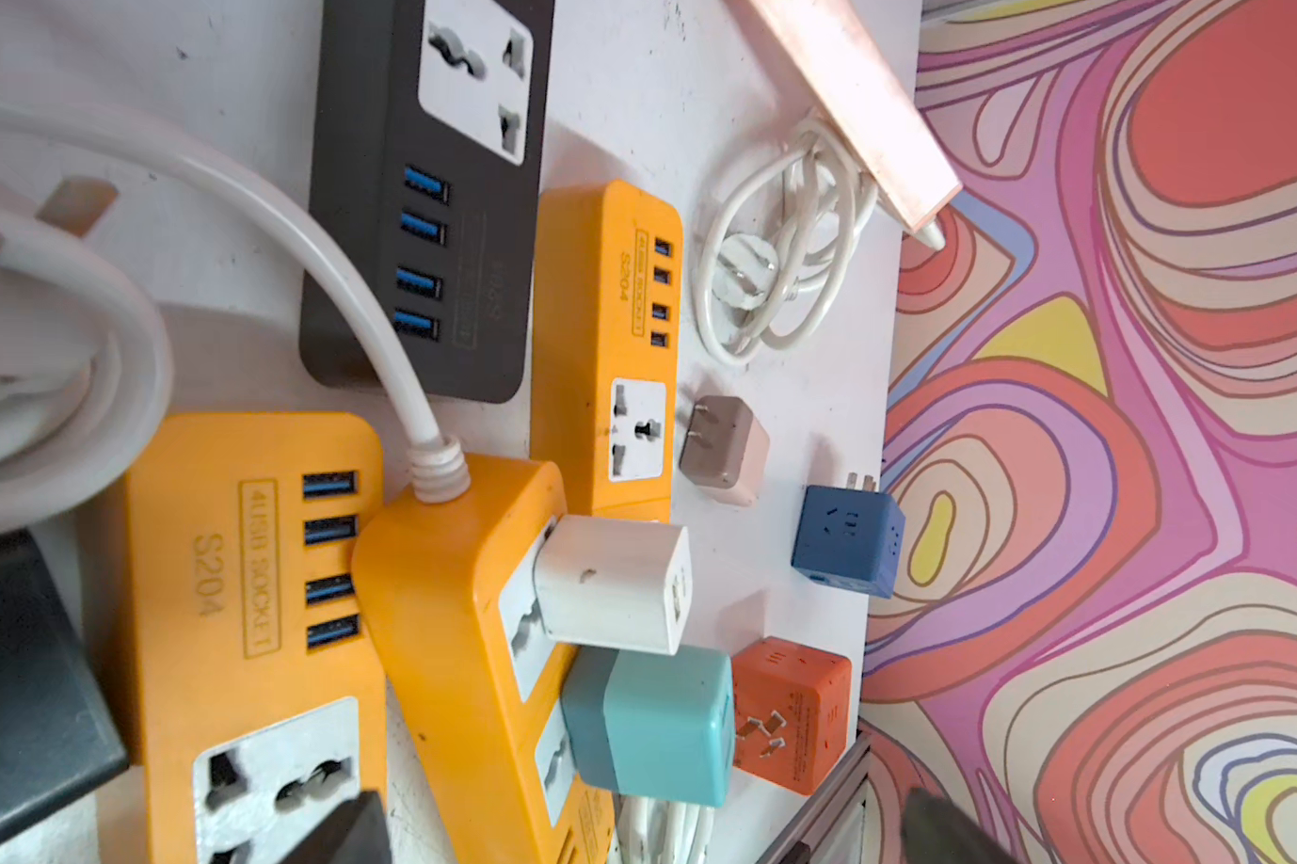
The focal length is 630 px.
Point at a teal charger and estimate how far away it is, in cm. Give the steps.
Position in the image: (650, 708)
Edges: (566, 726), (733, 726)
Size in the image = 733 − 566 = 167 px
True size ≈ 4.9 cm
Distance from the camera = focal length × true size / size in the image = 630 × 4.9 / 167 = 18.5 cm
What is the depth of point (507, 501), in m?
0.154
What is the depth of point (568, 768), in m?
0.193
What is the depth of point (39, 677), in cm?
10.5
